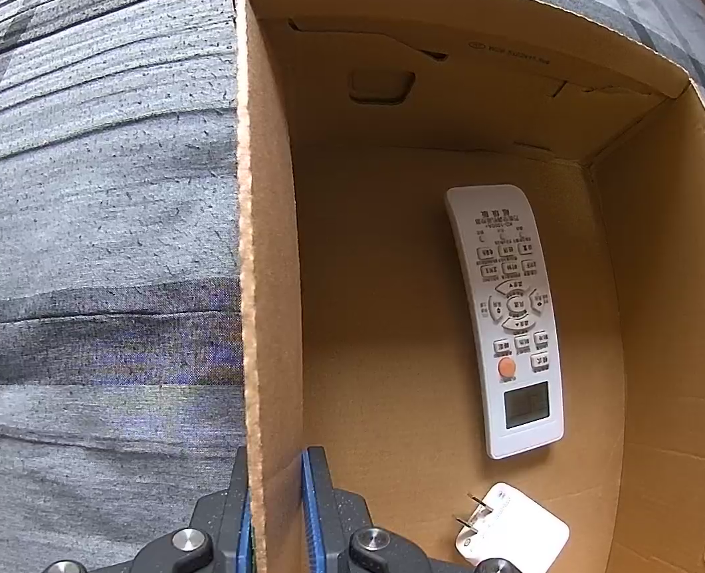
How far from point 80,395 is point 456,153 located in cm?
24.7

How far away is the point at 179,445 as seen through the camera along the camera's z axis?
0.579ft

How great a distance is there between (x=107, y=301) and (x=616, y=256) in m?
0.299

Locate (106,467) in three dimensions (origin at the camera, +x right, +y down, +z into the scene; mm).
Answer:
(-126, 92, 168)

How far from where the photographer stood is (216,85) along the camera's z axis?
22.1 centimetres

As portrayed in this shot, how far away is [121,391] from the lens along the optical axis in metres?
0.179

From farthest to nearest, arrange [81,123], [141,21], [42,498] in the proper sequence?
[141,21], [81,123], [42,498]

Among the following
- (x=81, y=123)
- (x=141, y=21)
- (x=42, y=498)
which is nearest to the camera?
(x=42, y=498)

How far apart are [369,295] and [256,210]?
113mm

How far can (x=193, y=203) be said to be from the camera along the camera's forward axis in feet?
0.671

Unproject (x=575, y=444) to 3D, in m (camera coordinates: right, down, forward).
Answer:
(0.133, 0.083, 0.199)

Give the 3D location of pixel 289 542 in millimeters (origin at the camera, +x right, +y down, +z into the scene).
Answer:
(-15, 69, 95)

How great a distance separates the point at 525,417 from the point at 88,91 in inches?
12.99

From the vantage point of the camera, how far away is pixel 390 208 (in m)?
0.210

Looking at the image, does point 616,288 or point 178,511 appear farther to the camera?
point 616,288

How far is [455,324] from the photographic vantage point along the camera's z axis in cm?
20.2

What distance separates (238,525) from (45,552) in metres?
0.196

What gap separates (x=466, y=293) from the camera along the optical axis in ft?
0.676

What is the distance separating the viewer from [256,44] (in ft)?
0.366

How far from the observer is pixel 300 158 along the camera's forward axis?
210 mm

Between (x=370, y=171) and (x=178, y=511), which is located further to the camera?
(x=370, y=171)

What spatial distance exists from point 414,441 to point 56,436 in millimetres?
192

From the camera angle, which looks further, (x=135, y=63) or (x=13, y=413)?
(x=135, y=63)
